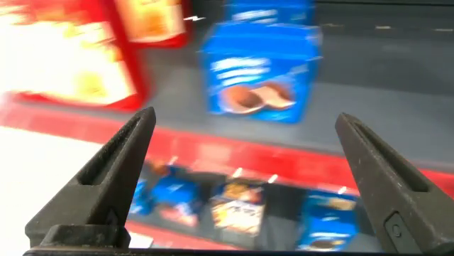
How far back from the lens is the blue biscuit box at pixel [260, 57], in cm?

Estimated at 23.7cm.

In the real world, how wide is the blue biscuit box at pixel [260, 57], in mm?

It measures about 117mm.

